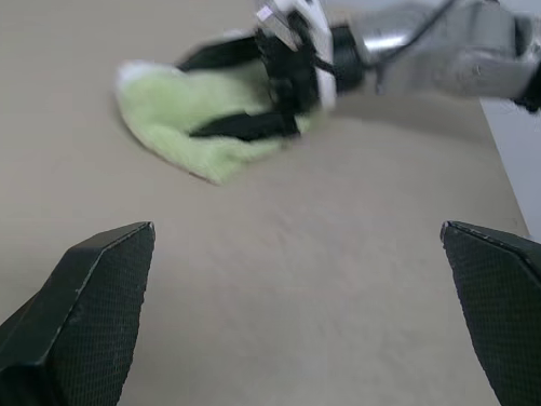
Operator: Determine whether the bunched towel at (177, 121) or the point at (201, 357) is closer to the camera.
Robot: The point at (201, 357)
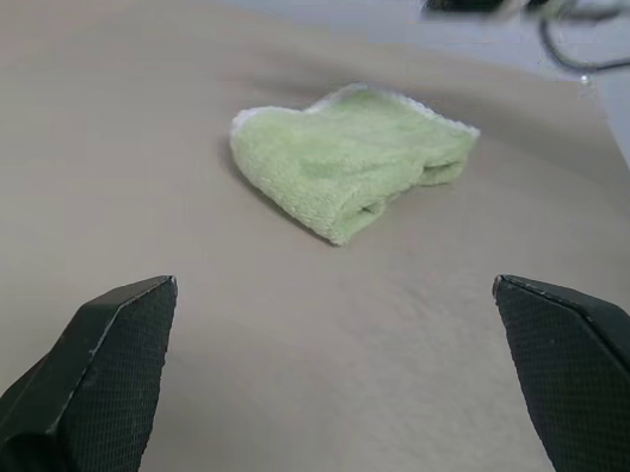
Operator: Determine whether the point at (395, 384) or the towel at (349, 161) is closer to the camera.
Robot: The point at (395, 384)
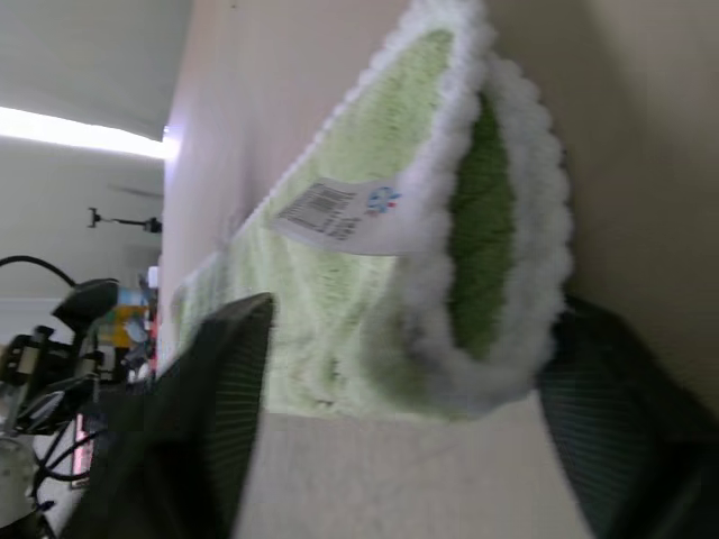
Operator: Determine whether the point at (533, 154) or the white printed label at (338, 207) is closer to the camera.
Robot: The point at (533, 154)
